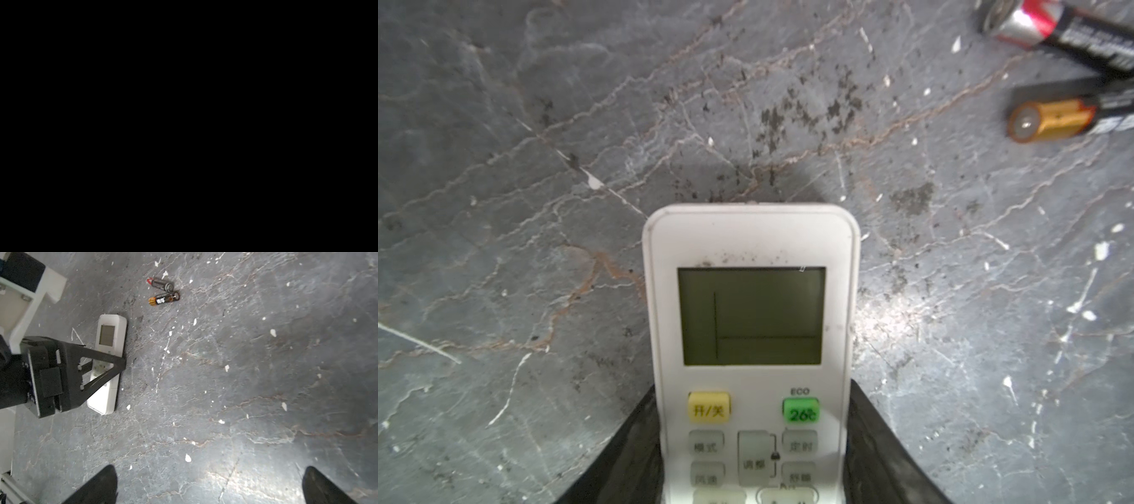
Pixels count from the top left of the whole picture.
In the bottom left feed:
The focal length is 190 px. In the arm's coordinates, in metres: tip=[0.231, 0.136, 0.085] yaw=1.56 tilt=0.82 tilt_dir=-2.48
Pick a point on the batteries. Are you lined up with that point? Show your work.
Batteries: pixel (164, 298)
Where the gripper would land if lowered vertically: (259, 442)
Gap right in the picture ≈ -0.103 m
Gap up in the picture ≈ 0.142 m
Picture right, in the arm's axes = (cos(yaw), sin(yaw)) = (cos(1.56), sin(1.56)) = (0.011, 1.000)
Picture up, in the arm's axes = (-sin(yaw), cos(yaw)) = (-1.000, 0.011)
Move = gap right × picture right + gap up × picture up = -0.103 × (0.011, 1.000) + 0.142 × (-1.000, 0.011) = (-0.143, -0.101) m
Target = tip + move = (0.231, 0.136) + (-0.143, -0.101) = (0.088, 0.035) m
Length of the move = √((-0.143)² + (-0.101)²) = 0.175 m
Lined up (within 0.02 m)? 0.175 ≥ 0.02, so no
